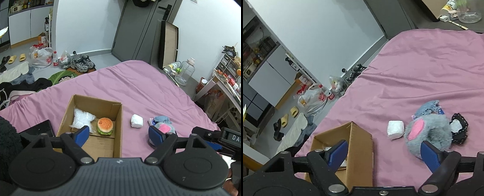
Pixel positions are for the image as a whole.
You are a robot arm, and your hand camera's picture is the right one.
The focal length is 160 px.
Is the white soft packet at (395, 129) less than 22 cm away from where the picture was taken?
no
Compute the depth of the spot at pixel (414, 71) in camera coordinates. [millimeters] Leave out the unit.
493
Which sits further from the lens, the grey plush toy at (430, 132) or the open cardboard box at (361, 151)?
open cardboard box
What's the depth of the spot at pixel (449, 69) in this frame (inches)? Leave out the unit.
16.2
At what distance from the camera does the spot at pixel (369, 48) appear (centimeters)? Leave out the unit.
172.6
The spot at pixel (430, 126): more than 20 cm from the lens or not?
yes
